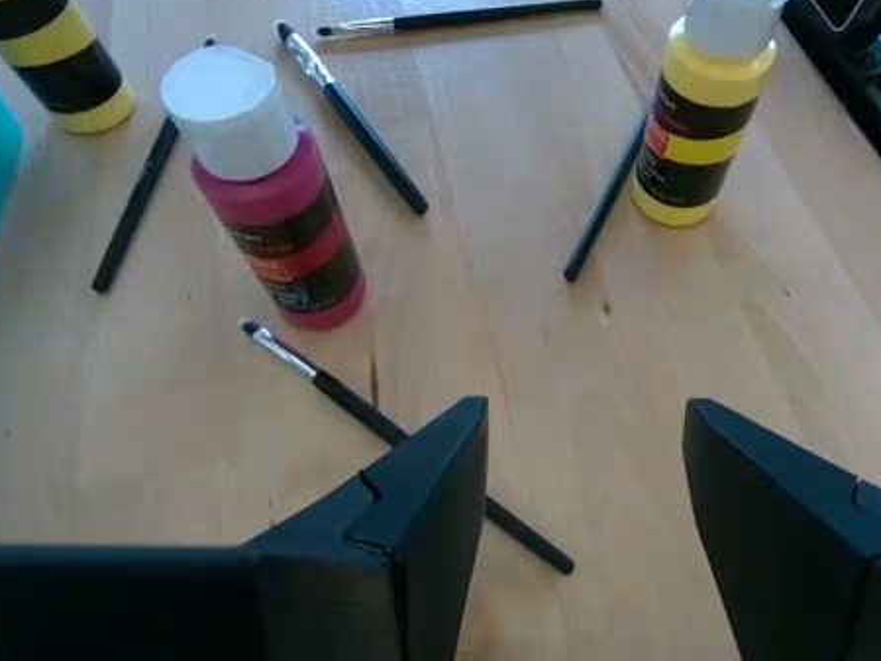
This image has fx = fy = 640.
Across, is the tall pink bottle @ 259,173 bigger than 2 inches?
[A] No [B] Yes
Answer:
[A] No
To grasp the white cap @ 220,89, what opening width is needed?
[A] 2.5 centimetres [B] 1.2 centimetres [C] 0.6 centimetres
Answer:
[A] 2.5 centimetres
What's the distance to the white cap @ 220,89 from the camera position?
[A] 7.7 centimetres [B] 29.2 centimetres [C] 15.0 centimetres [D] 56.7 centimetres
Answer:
[C] 15.0 centimetres
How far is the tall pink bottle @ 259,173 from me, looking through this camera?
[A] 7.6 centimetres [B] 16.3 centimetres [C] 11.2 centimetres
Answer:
[B] 16.3 centimetres
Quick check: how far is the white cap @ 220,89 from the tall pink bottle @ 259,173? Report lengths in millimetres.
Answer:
22 millimetres
